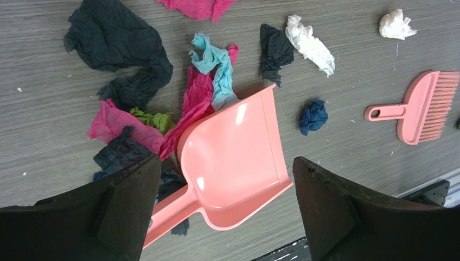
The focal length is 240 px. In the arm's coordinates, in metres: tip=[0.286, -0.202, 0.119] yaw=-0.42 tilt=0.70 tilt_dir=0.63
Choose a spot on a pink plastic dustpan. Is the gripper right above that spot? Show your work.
Pink plastic dustpan: pixel (233, 157)
Going straight down, the gripper lands at: (197, 132)
Error right in the picture: about 0.050 m
Error up in the picture: about -0.047 m
Picture right, in the arm's axes = (cos(yaw), sin(yaw)) = (cos(-0.42), sin(-0.42)) = (0.913, -0.408)
Picture up, in the arm's axes = (-sin(yaw), cos(yaw)) = (0.408, 0.913)
Move = error right * picture right + error up * picture up = 0.050 * (0.913, -0.408) + (-0.047) * (0.408, 0.913) = (0.026, -0.063) m
Target = tip + move = (0.286, -0.202) + (0.026, -0.063) = (0.312, -0.265) m
Distance to move = sqrt(0.026^2 + (-0.063)^2) = 0.068 m
Lined up (within 0.02 m)? 0.068 >= 0.02, so no
